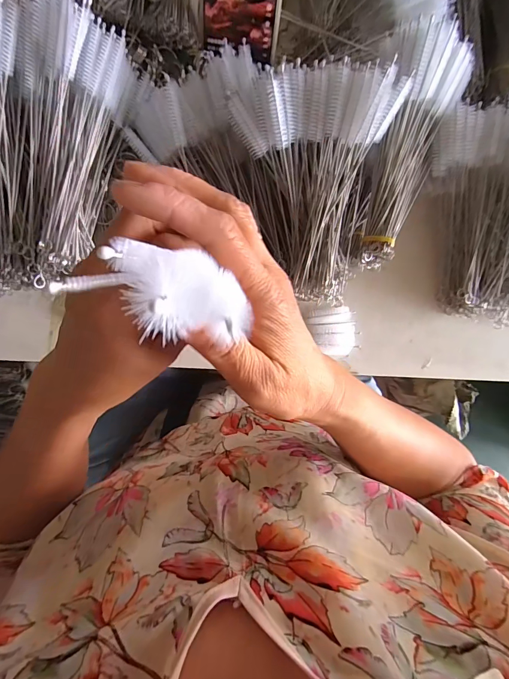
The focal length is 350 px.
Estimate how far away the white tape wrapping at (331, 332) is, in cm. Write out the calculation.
Edges: (333, 305), (333, 357)
True size ≈ 6.0 cm
Size in the image = 357 - 305 = 52 px
Distance = focal length × true size / size in the image = 350 × 6.0 / 52 = 40.4 cm
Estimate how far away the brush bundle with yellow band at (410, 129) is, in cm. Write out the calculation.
Edges: (421, 17), (388, 260)
True size ≈ 24.4 cm
Size in the image = √((421 - 388)² + (260 - 17)²) = 245 px
Distance = focal length × true size / size in the image = 350 × 24.4 / 245 = 34.9 cm
